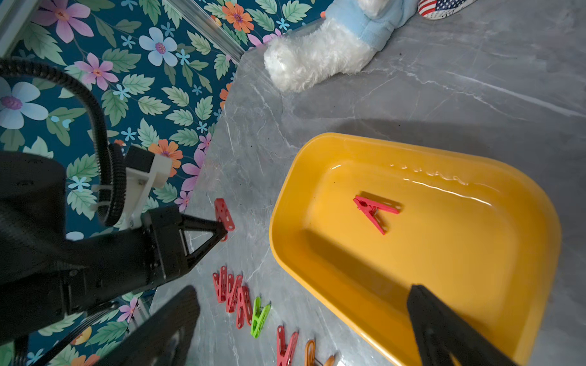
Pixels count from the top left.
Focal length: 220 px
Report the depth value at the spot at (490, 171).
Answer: 6.5in.
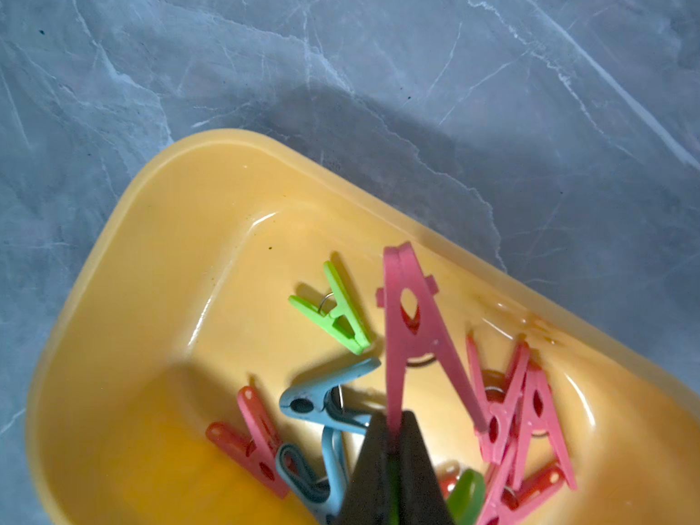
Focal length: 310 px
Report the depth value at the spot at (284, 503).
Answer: 6.7in.
